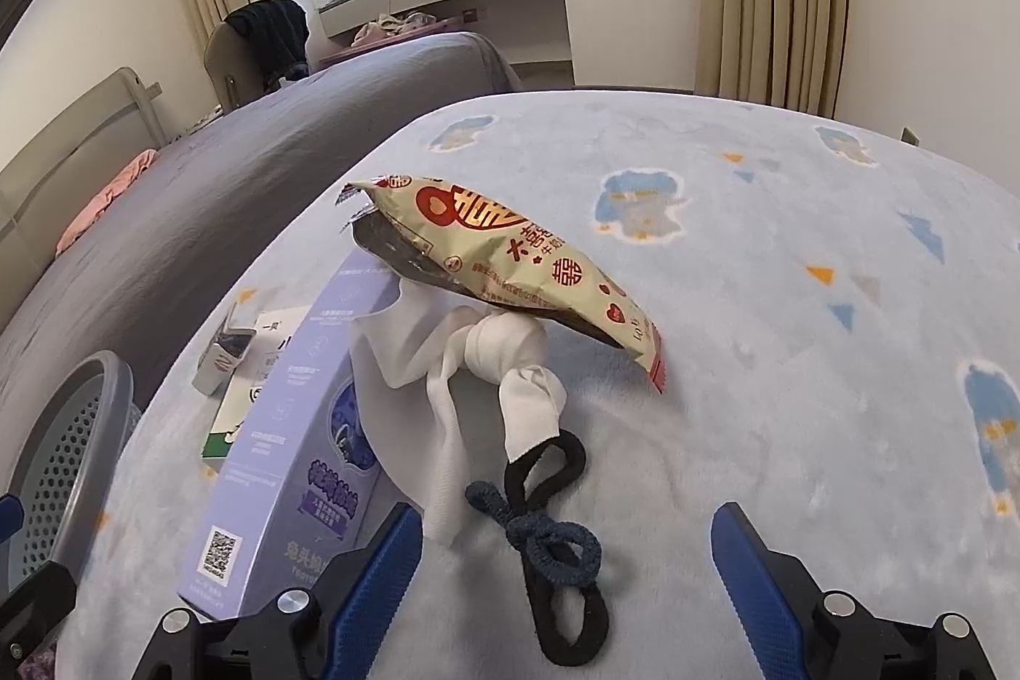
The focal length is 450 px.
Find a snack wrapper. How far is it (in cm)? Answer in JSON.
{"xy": [444, 234], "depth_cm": 13.2}
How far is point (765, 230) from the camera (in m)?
0.21
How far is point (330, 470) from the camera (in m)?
0.12
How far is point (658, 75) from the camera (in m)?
1.41
